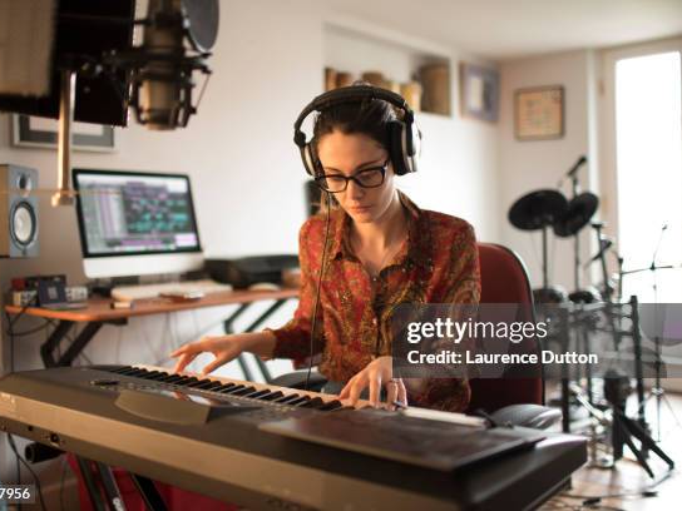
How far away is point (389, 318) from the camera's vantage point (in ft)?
5.28

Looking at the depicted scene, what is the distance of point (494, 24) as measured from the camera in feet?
16.4

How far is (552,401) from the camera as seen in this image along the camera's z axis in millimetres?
4704

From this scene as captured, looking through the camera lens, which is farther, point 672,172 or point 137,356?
point 672,172

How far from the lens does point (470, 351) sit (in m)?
1.52

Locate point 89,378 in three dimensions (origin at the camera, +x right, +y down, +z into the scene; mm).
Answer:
(-454, 223, 1263)

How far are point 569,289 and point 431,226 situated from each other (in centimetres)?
458

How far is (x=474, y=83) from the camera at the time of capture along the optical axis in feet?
19.4

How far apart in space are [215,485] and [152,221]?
7.54 ft

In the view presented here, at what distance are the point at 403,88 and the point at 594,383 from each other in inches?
96.5

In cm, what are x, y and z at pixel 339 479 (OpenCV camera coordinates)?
(0, 24, 77)

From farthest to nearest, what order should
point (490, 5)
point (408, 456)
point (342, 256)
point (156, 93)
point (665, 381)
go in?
point (490, 5)
point (665, 381)
point (342, 256)
point (156, 93)
point (408, 456)

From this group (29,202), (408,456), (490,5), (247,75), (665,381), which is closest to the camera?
(408,456)

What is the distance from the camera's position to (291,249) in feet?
13.6

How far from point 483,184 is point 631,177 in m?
1.17

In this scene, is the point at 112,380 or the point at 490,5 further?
the point at 490,5

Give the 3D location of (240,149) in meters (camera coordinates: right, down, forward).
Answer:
(-0.55, -0.57, 3.80)

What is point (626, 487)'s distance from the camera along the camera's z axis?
10.5 feet

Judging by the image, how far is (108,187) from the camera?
2885mm

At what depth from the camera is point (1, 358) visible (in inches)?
108

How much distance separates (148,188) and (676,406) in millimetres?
3366

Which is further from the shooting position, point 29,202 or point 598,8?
point 598,8

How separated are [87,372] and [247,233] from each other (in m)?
2.55
